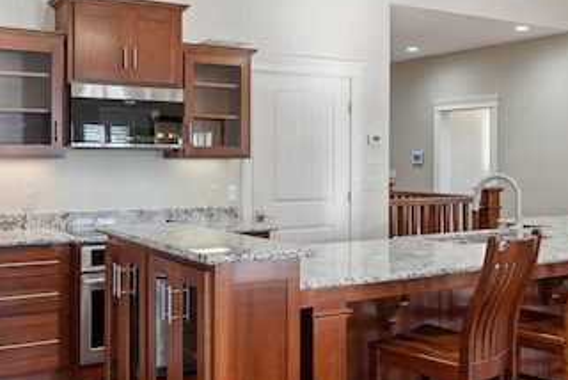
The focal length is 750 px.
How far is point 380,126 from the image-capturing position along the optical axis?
6383 mm

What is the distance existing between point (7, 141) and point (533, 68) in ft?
18.0

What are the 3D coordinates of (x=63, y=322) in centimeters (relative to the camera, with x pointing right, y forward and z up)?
(-129, 449, -77)

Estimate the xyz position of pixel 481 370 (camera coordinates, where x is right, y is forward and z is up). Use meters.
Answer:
(0.75, 2.86, -0.68)

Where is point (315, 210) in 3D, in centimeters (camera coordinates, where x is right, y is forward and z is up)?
(25, 604, -16)

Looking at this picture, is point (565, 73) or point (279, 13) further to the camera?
point (565, 73)

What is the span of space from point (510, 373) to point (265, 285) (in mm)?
1196

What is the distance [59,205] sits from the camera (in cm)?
504

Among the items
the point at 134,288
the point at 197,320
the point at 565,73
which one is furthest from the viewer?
the point at 565,73

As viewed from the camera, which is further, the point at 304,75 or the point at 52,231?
the point at 304,75

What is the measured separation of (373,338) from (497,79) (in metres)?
5.70

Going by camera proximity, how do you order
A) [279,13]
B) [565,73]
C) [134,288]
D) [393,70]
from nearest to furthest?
[134,288]
[279,13]
[565,73]
[393,70]

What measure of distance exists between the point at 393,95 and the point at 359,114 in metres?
3.73

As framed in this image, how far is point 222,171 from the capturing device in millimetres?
5601

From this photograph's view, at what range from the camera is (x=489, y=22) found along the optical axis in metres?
7.02

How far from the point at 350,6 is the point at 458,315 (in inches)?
130

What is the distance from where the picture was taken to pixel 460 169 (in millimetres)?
9408

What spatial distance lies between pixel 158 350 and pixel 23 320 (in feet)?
6.19

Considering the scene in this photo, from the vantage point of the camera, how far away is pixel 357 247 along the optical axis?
3730 mm

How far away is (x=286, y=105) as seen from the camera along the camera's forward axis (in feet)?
19.3

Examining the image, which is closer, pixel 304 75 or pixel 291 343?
pixel 291 343

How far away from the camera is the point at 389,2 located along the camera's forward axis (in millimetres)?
6295

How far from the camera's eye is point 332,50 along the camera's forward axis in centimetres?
609
